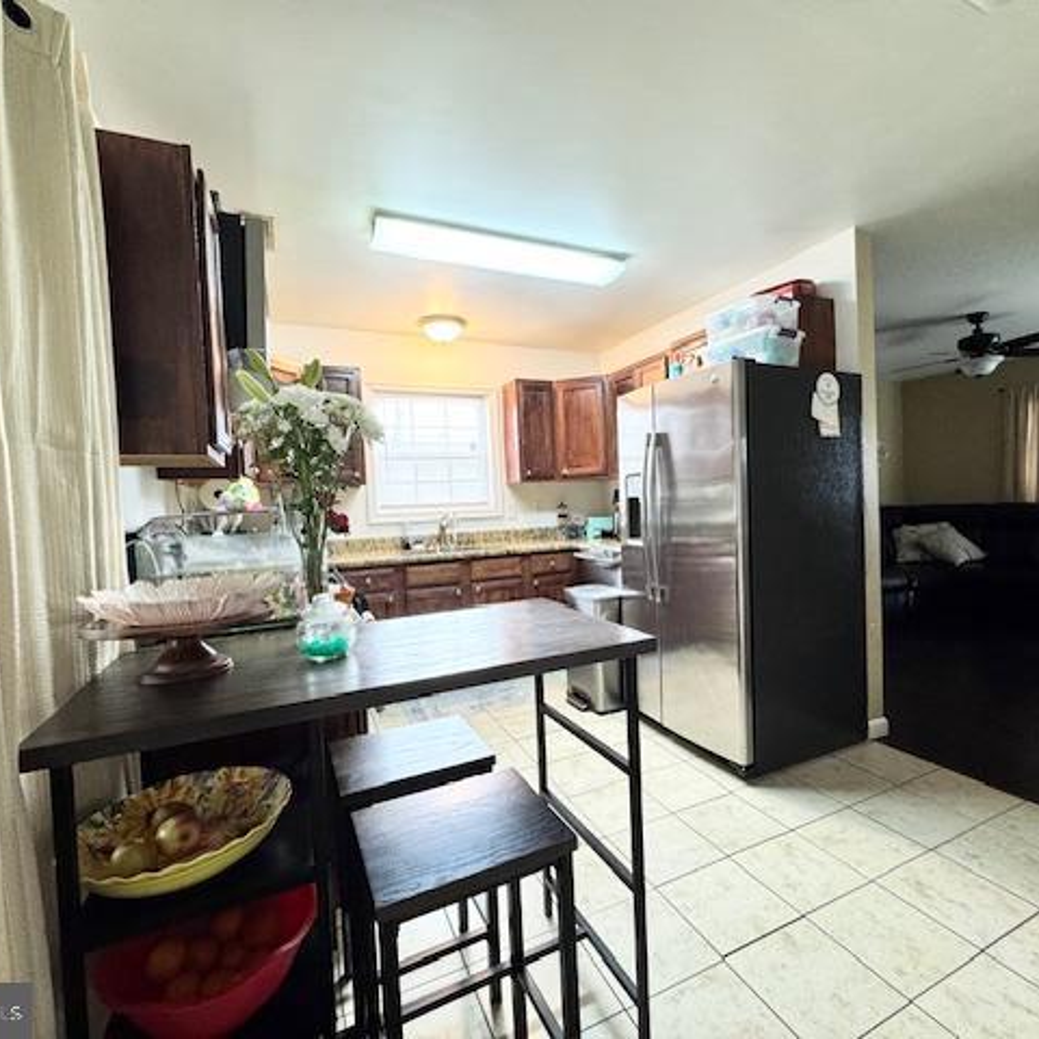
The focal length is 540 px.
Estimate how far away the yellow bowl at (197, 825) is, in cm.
94.9
